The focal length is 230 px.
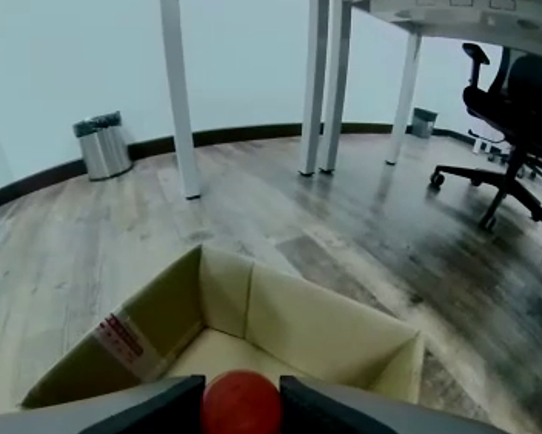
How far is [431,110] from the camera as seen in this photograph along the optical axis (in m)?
2.447

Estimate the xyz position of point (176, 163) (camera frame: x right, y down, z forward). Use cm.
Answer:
(-47.1, -28.0, 114.0)

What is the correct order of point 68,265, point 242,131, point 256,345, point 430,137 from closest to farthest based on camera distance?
point 256,345 < point 68,265 < point 242,131 < point 430,137

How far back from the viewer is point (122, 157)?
105.0 centimetres

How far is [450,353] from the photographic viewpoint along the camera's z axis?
1.074 ft

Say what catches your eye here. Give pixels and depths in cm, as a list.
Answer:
- box (297,313): 26.6 cm

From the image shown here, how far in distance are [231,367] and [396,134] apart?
1.333 meters

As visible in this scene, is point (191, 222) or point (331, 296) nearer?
point (331, 296)

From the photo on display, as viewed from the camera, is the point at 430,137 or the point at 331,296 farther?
the point at 430,137

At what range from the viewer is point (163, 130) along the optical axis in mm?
1296

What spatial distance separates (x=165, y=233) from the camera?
1.990ft

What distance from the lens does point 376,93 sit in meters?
1.935

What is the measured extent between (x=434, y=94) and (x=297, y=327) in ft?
10.512

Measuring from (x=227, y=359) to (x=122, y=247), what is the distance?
0.435 meters

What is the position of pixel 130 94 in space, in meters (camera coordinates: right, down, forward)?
(-0.739, -0.696, 1.112)

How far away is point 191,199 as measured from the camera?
0.787 meters

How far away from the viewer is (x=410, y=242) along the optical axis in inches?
24.23

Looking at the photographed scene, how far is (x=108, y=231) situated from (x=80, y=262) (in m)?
0.143
